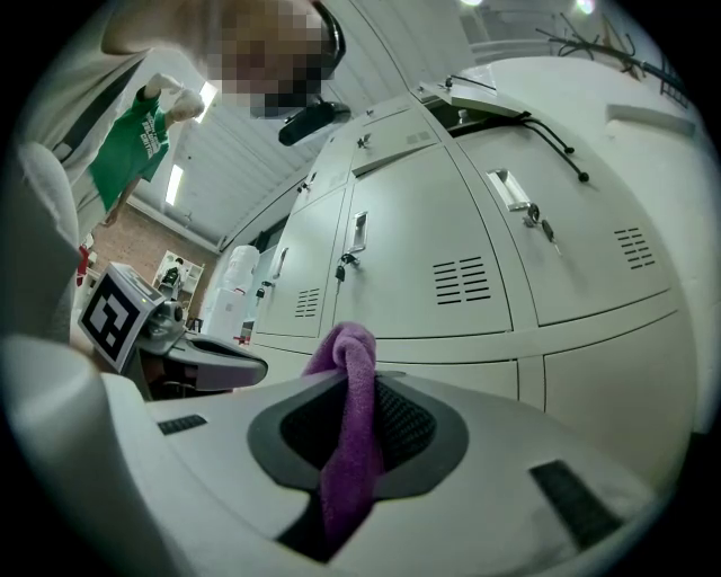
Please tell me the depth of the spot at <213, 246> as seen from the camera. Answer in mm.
~3230 millimeters
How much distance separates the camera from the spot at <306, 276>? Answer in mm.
~387 millimeters
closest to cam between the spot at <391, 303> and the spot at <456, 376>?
the spot at <456, 376>
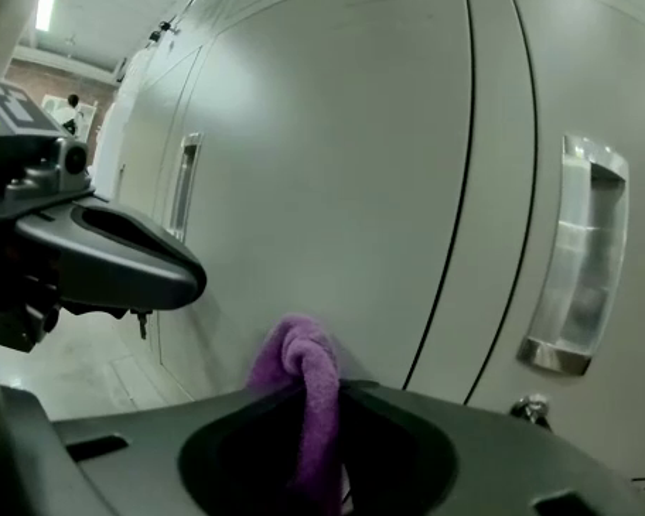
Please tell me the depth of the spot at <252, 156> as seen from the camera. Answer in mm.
~138 millimeters
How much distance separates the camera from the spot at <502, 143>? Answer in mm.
~72 millimeters
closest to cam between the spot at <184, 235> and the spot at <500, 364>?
the spot at <500, 364>
